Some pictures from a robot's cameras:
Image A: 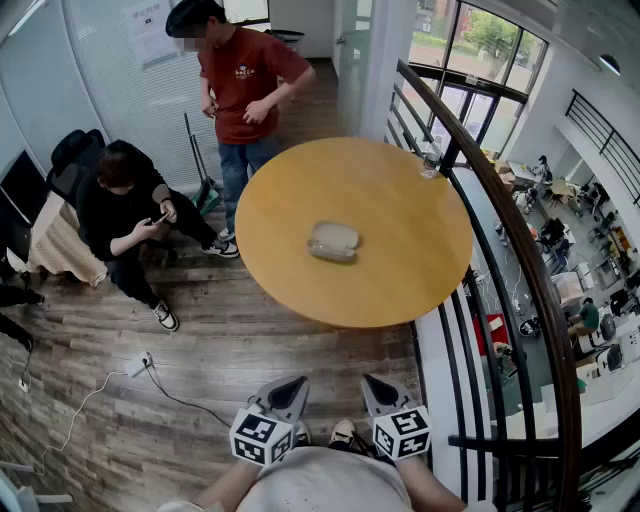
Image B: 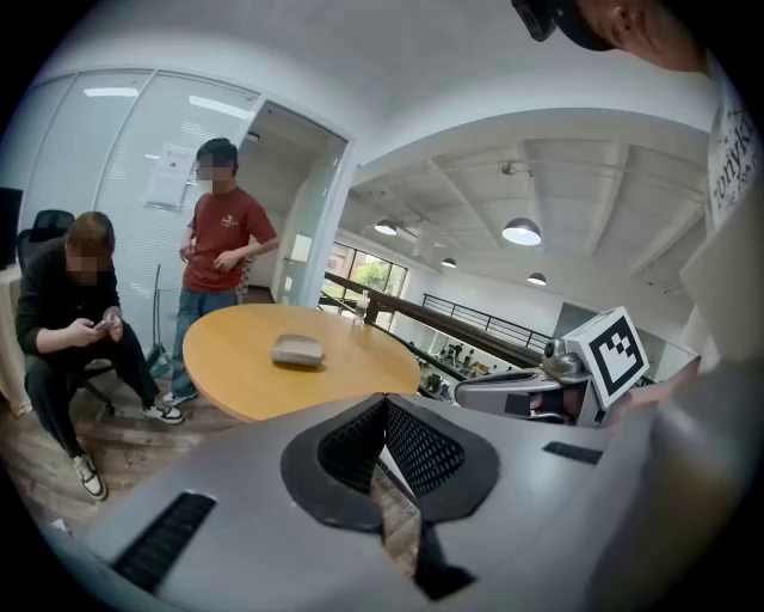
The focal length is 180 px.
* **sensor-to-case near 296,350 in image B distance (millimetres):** 519
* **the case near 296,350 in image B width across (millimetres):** 160
